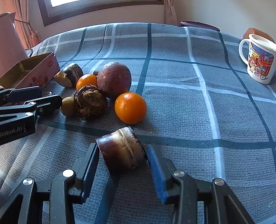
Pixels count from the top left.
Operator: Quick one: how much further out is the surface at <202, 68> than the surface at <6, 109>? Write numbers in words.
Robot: Eighteen centimetres.
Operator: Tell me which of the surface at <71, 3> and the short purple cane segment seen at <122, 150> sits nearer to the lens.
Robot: The short purple cane segment seen at <122, 150>.
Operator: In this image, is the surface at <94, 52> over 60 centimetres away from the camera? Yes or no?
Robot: No.
